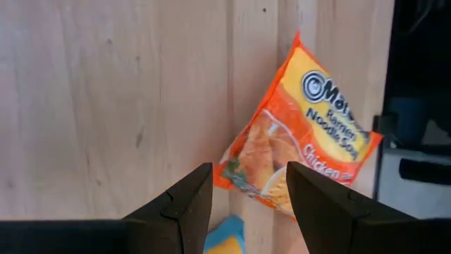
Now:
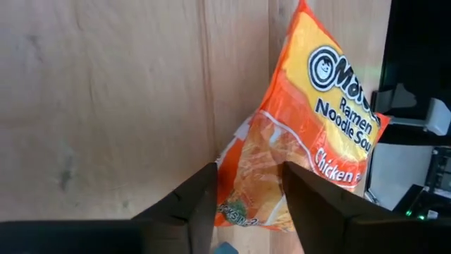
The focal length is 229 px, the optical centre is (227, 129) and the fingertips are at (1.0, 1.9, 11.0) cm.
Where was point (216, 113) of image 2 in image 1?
[235, 110]
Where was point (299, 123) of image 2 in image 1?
[292, 122]
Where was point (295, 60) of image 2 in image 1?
[290, 78]
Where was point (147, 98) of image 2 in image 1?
[190, 96]
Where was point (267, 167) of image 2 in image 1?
[265, 150]
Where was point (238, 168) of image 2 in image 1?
[244, 147]
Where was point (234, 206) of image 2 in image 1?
[239, 175]
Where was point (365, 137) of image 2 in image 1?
[350, 143]
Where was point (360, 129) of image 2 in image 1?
[345, 136]
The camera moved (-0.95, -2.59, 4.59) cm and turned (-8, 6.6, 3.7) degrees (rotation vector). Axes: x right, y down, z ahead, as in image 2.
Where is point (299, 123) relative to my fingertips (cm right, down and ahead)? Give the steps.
Same point in image 1: (292, 122)
Lens distortion: small
Without the rotation = (292, 122) rotated by (8, -6.6, -3.7) degrees = (263, 87)
Disparity in x = 263 - 299 = -36 px
Pixels from centre = 263 - 227 = 36 px
Depth = (focal length · move right - pixels from centre · move ahead) / disparity = (229 · (-0.95) - 36 · 4.59) / (-36) = (-217.55 - 165.24) / (-36) = -382.79 / (-36) = 10.6 cm
Right of the camera = (x - centre x) · depth / focal length = (299 - 227) · 10.6 / 229 = 3.3 cm
Down from the camera = (y - centre y) · depth / focal length = (123 - 129) · 10.6 / 229 = -0.3 cm
Offset = (right, down, depth) - fingertips = (3.3, -0.3, 10.6) - (1.0, 1.9, 11.0) = (2.3, -2.2, -0.4) cm
Between the fingers? no
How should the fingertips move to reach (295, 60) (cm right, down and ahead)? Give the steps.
Same point in image 1: (290, 78)
Lens distortion: small
Without the rotation = (290, 78) rotated by (8, -6.6, -3.7) degrees = (260, 42)
Disparity in x = 260 - 295 = -35 px
Pixels from centre = 260 - 227 = 33 px
Depth = (focal length · move right - pixels from centre · move ahead) / disparity = (229 · (-0.95) - 33 · 4.59) / (-35) = (-217.55 - 151.47) / (-35) = -369.02 / (-35) = 10.5 cm
Right of the camera = (x - centre x) · depth / focal length = (295 - 227) · 10.5 / 229 = 3.1 cm
Down from the camera = (y - centre y) · depth / focal length = (60 - 129) · 10.5 / 229 = -3.2 cm
Offset = (right, down, depth) - fingertips = (3.1, -3.2, 10.5) - (1.0, 1.9, 11.0) = (2.1, -5.1, -0.5) cm
Between the fingers? no
